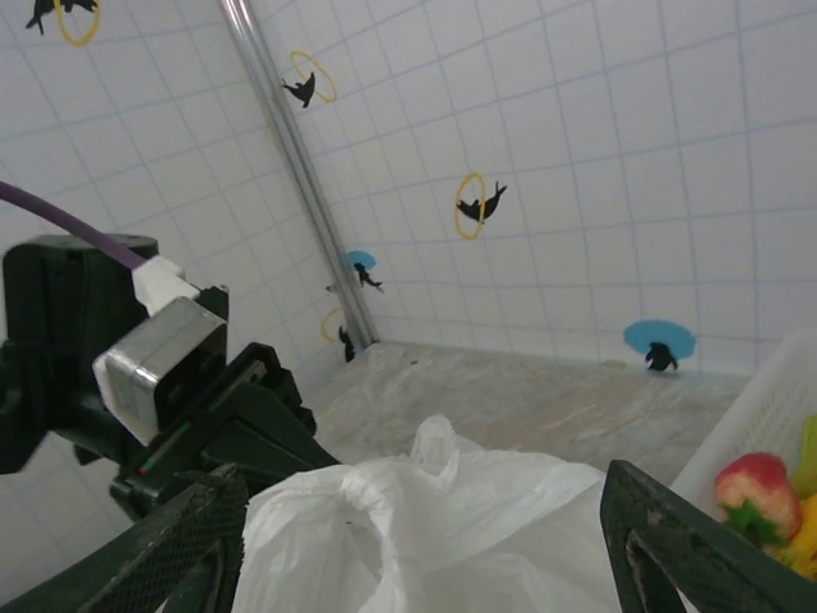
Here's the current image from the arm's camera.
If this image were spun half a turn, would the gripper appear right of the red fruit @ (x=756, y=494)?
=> yes
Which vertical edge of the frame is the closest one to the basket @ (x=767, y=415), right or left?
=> right
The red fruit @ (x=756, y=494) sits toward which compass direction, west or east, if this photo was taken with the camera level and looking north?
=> east
